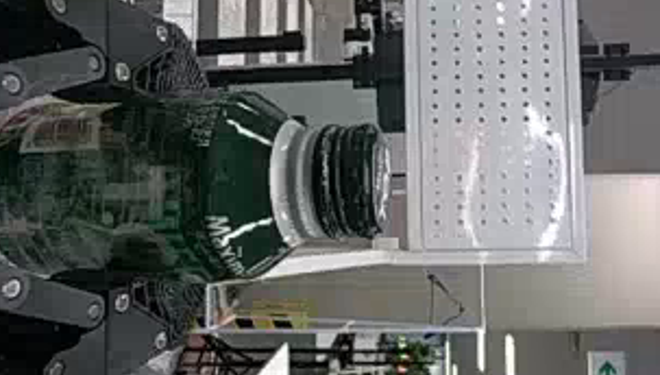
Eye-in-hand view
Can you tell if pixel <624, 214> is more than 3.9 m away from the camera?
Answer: No.
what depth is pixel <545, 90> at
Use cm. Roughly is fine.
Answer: Roughly 50 cm.
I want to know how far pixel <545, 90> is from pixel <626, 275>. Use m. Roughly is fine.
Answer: Roughly 1.86 m.
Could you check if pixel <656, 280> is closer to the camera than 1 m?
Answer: No.
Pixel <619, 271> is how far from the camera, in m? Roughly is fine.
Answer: Roughly 1.95 m.
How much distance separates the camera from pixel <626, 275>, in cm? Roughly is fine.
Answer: Roughly 195 cm.
